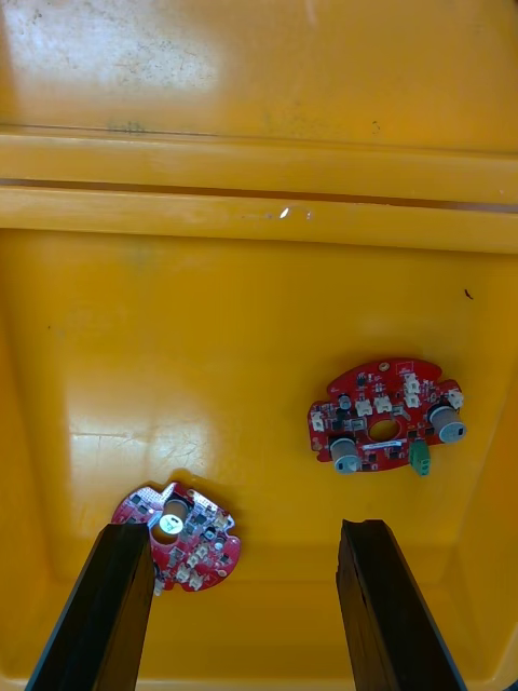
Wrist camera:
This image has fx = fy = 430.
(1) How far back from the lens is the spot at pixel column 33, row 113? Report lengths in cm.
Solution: Looks like 19.8 centimeters.
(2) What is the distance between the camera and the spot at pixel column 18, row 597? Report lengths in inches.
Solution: It's about 11.1 inches away.
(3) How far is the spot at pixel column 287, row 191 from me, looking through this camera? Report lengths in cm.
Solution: I'd estimate 15.3 centimeters.
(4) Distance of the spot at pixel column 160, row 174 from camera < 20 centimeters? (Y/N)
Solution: Y
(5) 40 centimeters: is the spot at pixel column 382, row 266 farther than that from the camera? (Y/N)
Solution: N
